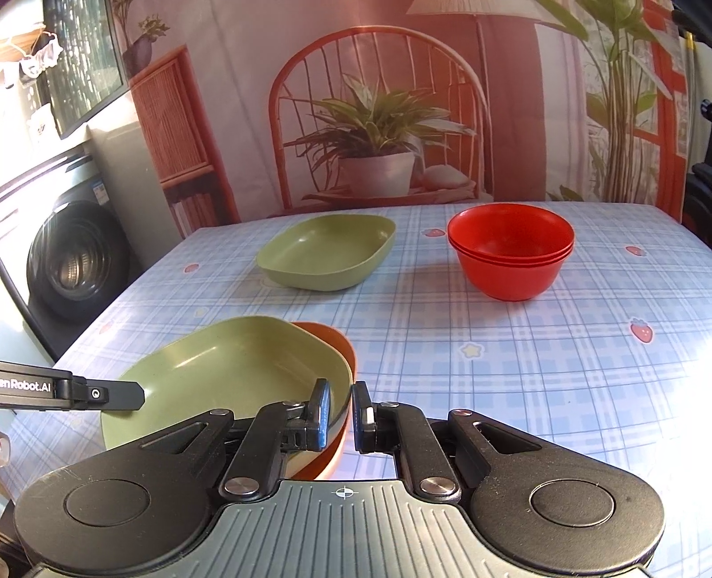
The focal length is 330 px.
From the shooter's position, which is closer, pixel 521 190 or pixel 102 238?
pixel 521 190

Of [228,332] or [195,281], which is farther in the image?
[195,281]

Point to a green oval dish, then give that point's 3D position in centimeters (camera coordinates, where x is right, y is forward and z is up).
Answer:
[232, 364], at (-6.9, 20.3, -3.5)

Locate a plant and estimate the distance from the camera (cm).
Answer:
(378, 133), 54.2 cm

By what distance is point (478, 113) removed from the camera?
47.8cm

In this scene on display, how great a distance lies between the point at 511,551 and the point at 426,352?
0.702 ft

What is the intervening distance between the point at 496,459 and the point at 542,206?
1.642 feet

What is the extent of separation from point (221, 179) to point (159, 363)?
1.922ft

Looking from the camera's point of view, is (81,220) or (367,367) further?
(81,220)

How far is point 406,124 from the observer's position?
0.522 m

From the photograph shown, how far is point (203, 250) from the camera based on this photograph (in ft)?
1.734

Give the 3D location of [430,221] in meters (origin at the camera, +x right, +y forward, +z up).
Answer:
(0.125, 0.437, 0.122)

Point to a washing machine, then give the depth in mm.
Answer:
[71, 266], 1042 mm

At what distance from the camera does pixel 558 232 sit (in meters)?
0.254

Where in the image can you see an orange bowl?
(337,342)

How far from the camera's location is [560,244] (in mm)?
248

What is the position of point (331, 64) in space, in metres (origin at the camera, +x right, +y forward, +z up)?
(-0.016, 0.472, 0.436)

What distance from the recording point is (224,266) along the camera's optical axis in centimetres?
45.0

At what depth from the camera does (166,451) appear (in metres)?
0.068

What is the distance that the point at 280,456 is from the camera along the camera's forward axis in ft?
0.230

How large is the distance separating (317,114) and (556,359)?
558 millimetres
